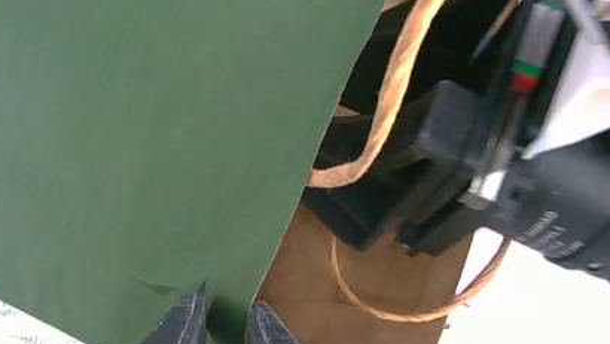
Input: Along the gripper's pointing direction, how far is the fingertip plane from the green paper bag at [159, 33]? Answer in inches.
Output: Approximately 3.6 inches.
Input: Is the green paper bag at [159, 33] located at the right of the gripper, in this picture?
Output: No.
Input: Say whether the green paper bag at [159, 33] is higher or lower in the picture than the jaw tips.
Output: Higher.
